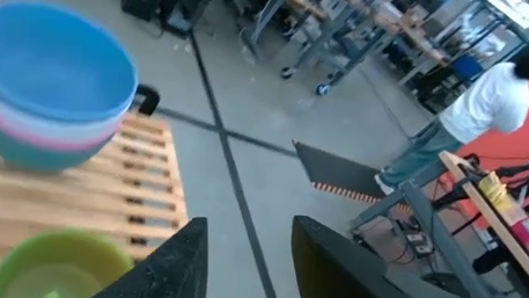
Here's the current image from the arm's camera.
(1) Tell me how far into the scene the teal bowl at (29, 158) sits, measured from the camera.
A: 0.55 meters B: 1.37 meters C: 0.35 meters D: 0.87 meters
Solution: C
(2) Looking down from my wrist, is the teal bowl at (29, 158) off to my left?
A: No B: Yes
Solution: B
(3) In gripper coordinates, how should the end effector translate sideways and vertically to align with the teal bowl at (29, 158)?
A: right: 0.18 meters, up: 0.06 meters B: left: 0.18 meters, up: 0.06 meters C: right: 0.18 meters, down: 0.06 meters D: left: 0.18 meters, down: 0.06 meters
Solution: D
